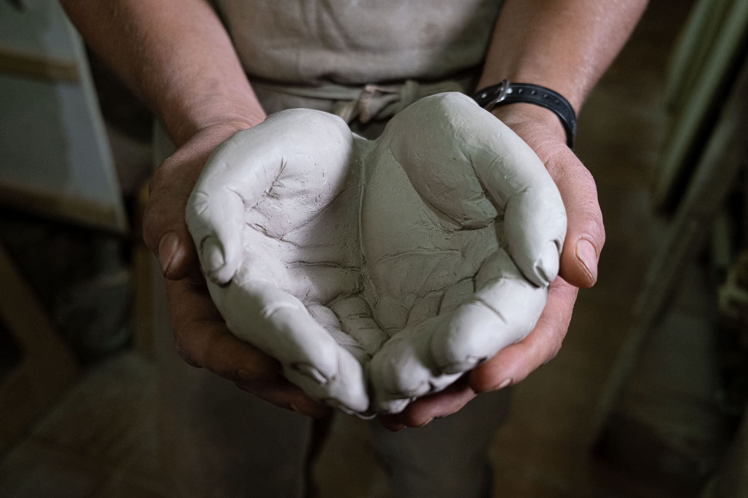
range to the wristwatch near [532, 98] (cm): 53.9
